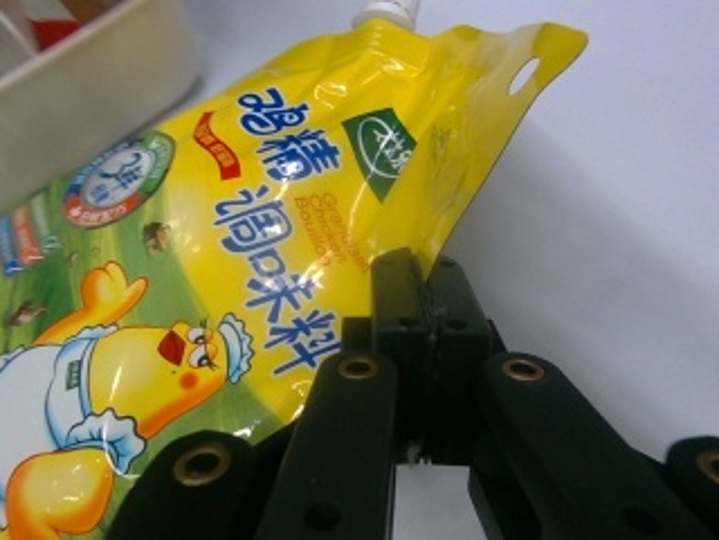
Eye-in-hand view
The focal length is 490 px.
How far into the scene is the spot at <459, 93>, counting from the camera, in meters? 0.135 meters, roughly.
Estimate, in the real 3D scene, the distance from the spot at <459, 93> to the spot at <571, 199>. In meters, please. approx 0.057 meters
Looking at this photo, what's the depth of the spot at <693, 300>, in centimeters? Its depth is about 14.0 centimeters.
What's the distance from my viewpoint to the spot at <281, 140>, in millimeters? That's 155 millimeters.
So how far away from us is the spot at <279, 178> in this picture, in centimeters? I'd say 14.8 centimeters.
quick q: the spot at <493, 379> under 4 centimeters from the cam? no
